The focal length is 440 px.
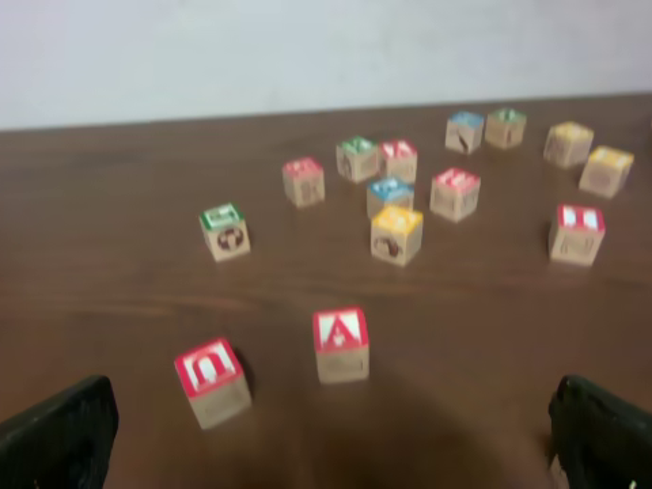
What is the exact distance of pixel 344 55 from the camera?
21.45 inches

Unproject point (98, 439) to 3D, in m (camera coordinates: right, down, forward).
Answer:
(-0.047, 0.040, 0.091)

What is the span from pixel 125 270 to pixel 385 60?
0.40 metres

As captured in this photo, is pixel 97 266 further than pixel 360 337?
Yes

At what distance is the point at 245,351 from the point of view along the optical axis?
0.28 m

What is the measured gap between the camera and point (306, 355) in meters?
0.28

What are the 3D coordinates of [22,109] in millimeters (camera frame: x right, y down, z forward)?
(-401, -178, 581)

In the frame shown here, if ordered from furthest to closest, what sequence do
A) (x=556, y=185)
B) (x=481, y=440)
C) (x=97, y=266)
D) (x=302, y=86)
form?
1. (x=302, y=86)
2. (x=556, y=185)
3. (x=97, y=266)
4. (x=481, y=440)

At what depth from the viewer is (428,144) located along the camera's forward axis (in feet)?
1.60

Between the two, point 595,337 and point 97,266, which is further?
point 97,266

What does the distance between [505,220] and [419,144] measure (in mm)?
157

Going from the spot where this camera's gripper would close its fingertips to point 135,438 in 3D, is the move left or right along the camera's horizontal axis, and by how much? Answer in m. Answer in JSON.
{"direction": "left", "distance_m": 0.104}

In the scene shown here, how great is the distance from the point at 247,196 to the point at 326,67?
22.9 centimetres

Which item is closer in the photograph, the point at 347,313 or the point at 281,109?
the point at 347,313

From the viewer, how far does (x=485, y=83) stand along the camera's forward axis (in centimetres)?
56.7

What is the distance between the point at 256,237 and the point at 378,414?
189 millimetres

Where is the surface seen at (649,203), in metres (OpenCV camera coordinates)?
(0.283, -0.036, 0.379)

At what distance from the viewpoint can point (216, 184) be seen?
0.45m

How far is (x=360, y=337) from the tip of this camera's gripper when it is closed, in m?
0.15

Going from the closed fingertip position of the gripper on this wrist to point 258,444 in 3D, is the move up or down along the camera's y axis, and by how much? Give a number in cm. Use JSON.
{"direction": "down", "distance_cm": 7.2}

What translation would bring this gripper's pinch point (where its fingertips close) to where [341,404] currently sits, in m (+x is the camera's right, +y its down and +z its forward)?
(0.009, 0.056, 0.153)

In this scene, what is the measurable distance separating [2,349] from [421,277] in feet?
0.96

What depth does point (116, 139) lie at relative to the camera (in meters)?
0.55

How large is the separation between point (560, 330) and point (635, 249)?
116 millimetres

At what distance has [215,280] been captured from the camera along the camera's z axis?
336mm

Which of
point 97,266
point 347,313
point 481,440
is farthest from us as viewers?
point 97,266

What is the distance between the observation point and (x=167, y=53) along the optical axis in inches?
21.32
